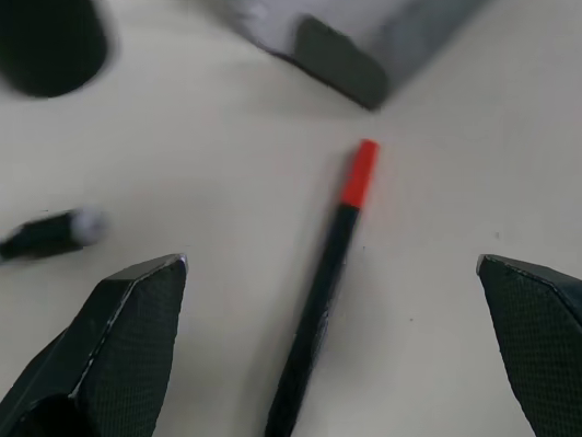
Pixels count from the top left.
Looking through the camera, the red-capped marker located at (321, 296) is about 0.152 meters away.
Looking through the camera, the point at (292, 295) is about 0.157 meters away.
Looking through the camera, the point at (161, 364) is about 0.084 meters away.
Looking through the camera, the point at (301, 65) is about 0.218 meters away.
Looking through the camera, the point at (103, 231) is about 0.171 meters away.
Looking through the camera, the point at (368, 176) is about 0.173 meters away.
